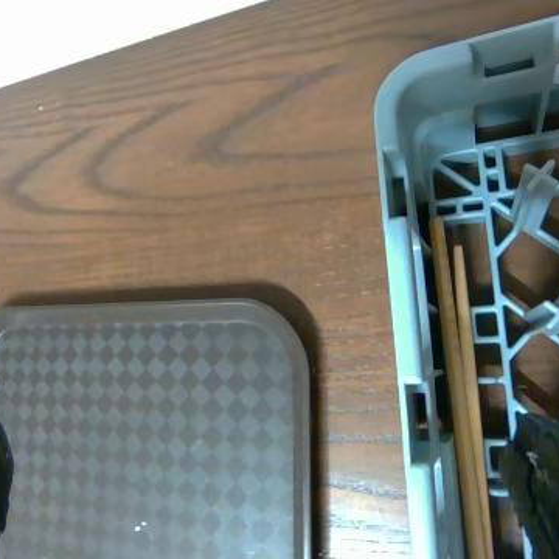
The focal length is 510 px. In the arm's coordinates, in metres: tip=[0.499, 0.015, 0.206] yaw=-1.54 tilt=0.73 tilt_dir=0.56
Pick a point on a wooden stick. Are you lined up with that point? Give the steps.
Wooden stick: at (438, 241)
Spot straight below the gripper: (404, 401)
Gap right in the image ≈ 0.026 m
Gap up in the image ≈ 0.086 m
Image right, in the arm's axes = (cos(yaw), sin(yaw)) = (cos(-1.54), sin(-1.54)) = (0.031, -1.000)
Image up, in the arm's axes = (-sin(yaw), cos(yaw)) = (1.000, 0.031)
Move = gap right × image right + gap up × image up = 0.026 × (0.031, -1.000) + 0.086 × (1.000, 0.031) = (0.087, -0.023) m
Target = tip + move = (0.499, 0.015) + (0.087, -0.023) = (0.586, -0.008) m
Length of the move = √(0.087² + (-0.023)²) = 0.090 m
Lined up (within 0.02 m)? 0.090 ≥ 0.02, so no
